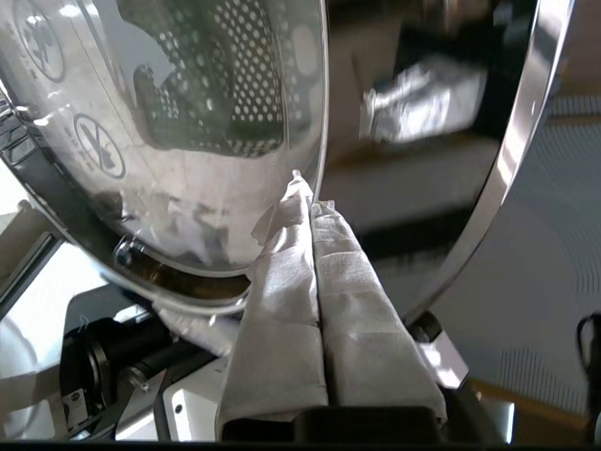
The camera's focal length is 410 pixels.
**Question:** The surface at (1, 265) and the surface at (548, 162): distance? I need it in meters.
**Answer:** 1.165 m or so.

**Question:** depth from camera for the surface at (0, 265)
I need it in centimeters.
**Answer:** About 72.9 cm.

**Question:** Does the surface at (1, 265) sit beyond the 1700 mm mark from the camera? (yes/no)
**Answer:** no

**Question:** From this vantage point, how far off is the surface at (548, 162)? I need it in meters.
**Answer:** I'd estimate 0.963 m.

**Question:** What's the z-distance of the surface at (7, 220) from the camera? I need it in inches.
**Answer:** It's roughly 29.1 in from the lens.

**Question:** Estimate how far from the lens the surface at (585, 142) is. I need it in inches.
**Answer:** 36.4 in, roughly.

